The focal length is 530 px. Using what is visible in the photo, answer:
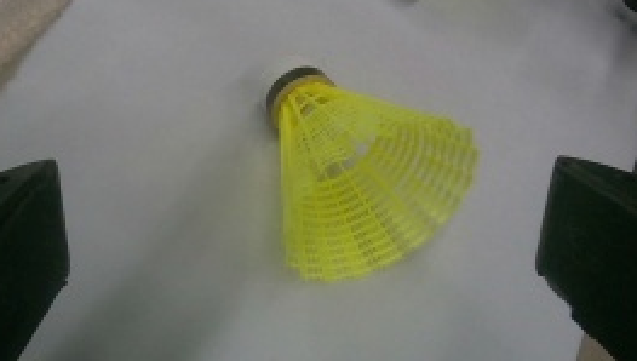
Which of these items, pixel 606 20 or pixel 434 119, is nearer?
pixel 434 119

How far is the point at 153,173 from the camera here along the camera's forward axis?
175 millimetres

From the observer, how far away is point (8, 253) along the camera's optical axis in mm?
69

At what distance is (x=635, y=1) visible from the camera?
0.361 metres

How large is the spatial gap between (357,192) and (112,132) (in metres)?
0.090

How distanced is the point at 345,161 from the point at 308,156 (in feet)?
0.055

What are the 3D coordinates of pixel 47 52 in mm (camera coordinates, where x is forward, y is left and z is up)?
(185, 103, 48)

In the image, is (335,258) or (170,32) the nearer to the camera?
(335,258)

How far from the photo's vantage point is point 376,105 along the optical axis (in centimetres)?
16.4

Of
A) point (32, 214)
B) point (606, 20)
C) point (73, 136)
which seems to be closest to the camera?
point (32, 214)

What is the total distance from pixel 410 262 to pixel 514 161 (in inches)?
3.42

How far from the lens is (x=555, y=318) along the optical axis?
8.26 inches

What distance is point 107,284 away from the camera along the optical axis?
0.149 metres

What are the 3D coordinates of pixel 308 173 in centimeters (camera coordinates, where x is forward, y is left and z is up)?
(18.2, 0.4, 0.3)

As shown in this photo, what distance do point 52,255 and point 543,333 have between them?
0.179 m

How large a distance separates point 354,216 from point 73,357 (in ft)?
0.332

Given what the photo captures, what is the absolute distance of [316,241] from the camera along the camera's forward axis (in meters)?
0.178

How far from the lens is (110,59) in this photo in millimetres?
194

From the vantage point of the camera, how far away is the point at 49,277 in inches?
3.16

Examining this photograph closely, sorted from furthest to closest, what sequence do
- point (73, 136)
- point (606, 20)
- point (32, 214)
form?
point (606, 20), point (73, 136), point (32, 214)

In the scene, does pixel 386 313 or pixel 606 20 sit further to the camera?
pixel 606 20

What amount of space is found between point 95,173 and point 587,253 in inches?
5.53

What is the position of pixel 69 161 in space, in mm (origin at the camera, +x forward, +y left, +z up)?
(165, 83, 6)
